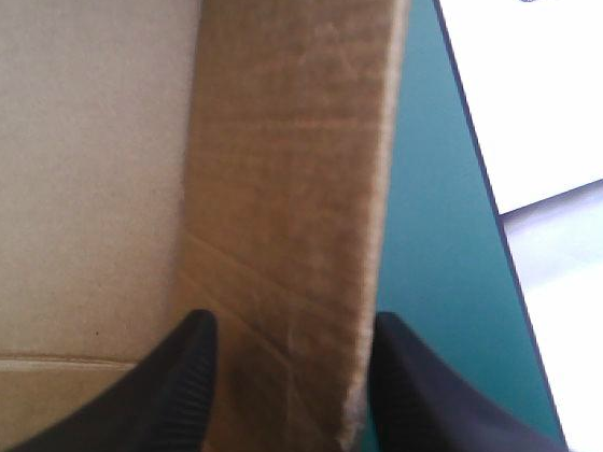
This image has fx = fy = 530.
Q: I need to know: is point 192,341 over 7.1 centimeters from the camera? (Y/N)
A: Y.
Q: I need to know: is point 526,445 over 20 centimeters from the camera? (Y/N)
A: N.
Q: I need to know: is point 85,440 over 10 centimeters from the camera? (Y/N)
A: N.
